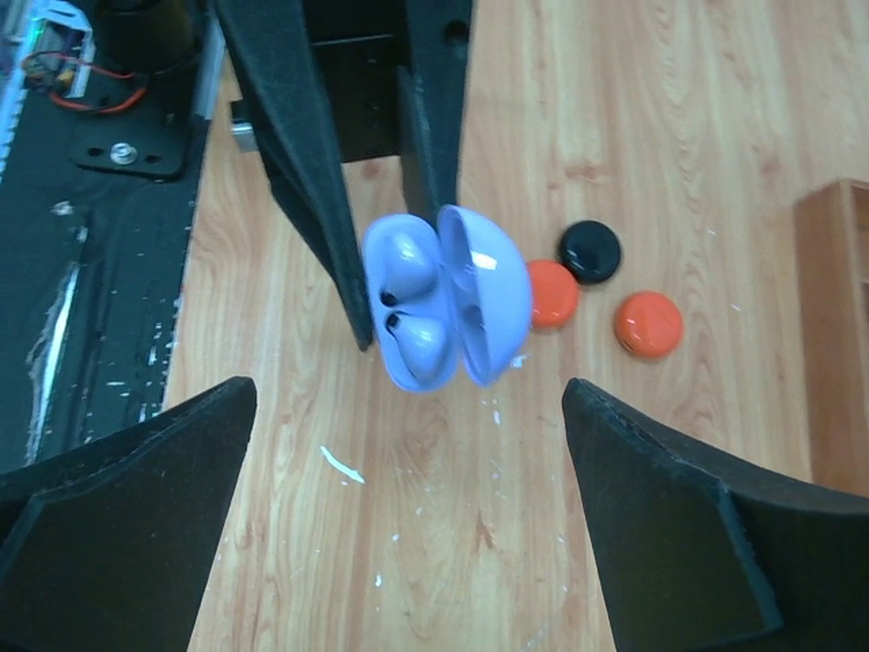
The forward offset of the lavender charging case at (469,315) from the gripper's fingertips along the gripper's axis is 0.8 cm.
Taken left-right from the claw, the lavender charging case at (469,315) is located 1.6 cm right.
